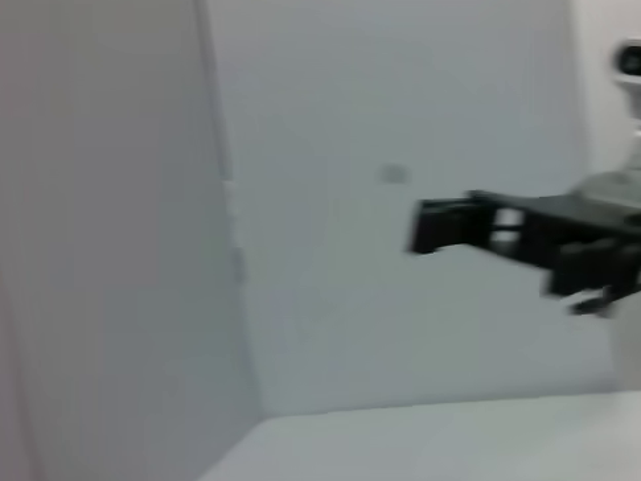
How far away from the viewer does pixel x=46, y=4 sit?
70.5 cm from the camera.
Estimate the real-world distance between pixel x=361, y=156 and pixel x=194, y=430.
It's about 35.9 cm.
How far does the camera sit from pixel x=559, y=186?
87.4 cm from the camera.
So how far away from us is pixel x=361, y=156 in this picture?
The camera is 93.4 cm from pixel x=361, y=156.
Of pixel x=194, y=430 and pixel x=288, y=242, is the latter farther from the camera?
yes
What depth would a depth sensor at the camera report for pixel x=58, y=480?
Somewhere near 61.7 cm.
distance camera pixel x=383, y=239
Depth: 93.5 cm.
